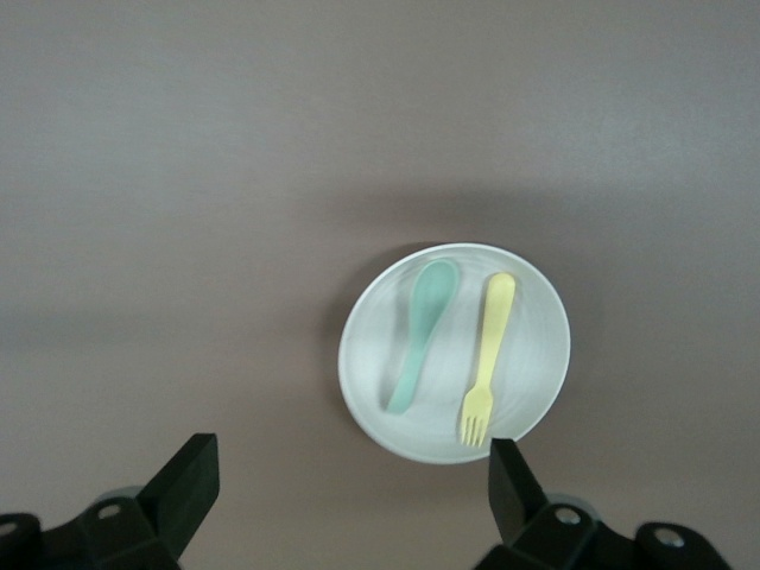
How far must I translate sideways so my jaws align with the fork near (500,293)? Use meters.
Right by 0.11 m.
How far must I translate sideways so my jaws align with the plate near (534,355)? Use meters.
Right by 0.15 m.
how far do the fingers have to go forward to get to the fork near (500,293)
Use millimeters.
~233 mm.
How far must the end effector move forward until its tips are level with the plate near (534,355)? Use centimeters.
~25 cm.
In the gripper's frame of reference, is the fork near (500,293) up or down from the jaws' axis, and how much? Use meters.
Up by 0.04 m.
